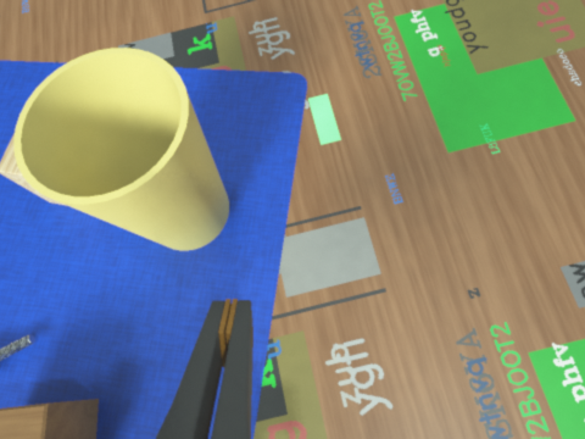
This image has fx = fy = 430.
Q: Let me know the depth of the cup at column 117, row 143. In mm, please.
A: 231 mm
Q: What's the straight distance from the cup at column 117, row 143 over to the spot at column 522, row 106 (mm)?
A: 244 mm
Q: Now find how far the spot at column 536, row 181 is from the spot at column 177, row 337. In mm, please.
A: 229 mm
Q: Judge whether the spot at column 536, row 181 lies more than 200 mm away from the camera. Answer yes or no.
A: yes
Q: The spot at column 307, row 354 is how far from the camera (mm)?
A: 234 mm
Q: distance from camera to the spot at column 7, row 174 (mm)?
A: 246 mm
